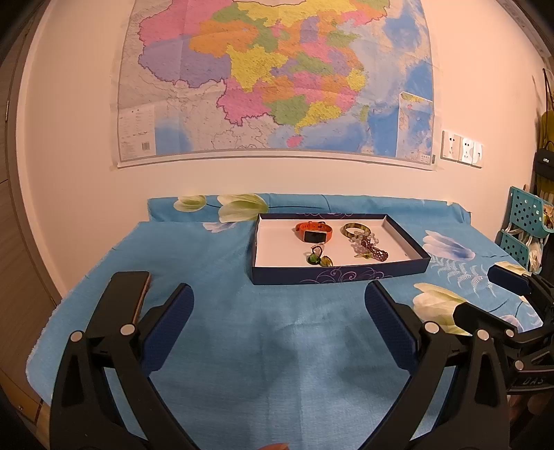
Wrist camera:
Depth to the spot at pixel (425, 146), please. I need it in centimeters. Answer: 47.9cm.
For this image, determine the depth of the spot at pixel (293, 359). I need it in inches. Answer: 7.3in.
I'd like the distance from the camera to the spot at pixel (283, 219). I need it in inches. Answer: 17.9in.
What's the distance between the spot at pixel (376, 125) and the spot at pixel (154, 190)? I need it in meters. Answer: 0.614m.
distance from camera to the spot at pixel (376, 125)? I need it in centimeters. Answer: 46.1cm.
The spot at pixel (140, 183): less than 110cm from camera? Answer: Yes.
